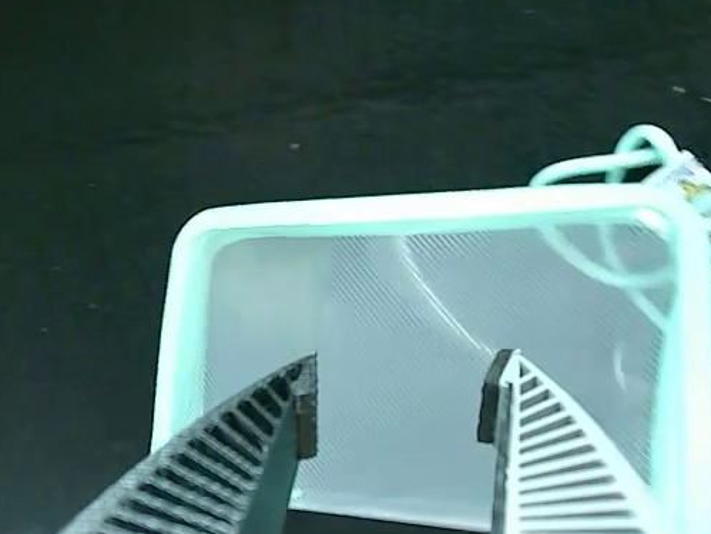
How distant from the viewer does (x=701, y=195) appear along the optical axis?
22.6cm

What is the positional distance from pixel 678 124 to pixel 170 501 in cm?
22.0

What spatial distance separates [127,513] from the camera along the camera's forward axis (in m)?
0.087

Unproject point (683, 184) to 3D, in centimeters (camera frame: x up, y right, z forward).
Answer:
(3.0, 11.8, 22.9)

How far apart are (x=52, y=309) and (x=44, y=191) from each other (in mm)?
63

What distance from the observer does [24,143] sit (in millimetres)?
357

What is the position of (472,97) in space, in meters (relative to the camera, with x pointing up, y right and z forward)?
(0.070, 0.048, 0.265)

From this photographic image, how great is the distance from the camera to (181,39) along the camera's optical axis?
32.6cm

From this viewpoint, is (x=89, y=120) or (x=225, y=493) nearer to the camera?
(x=225, y=493)

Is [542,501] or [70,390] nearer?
[542,501]

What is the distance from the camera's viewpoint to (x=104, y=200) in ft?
1.086

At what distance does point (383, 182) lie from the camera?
0.903 ft

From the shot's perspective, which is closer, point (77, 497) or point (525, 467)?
point (525, 467)

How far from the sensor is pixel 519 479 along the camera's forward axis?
0.094 meters

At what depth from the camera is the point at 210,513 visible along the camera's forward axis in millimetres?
91

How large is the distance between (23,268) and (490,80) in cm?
25.6

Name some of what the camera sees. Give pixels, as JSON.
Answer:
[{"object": "pouch", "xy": [435, 352]}]

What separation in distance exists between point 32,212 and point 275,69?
0.155 m
